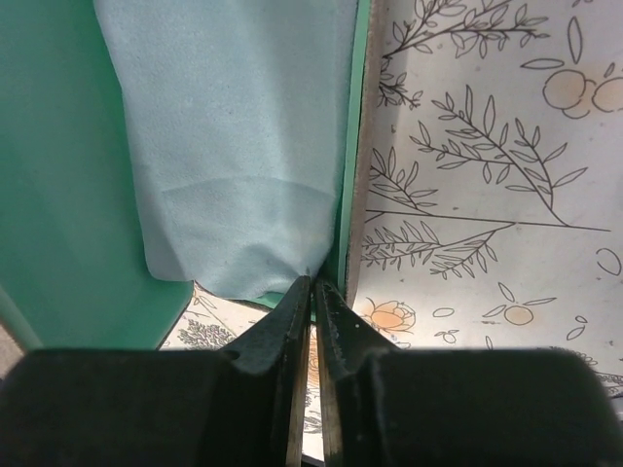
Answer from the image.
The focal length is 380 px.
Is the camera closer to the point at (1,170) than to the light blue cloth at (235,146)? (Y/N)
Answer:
Y
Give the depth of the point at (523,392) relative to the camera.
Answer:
1.2 in
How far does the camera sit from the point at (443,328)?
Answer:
5.9 in
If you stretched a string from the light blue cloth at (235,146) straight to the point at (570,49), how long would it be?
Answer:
3.7 in
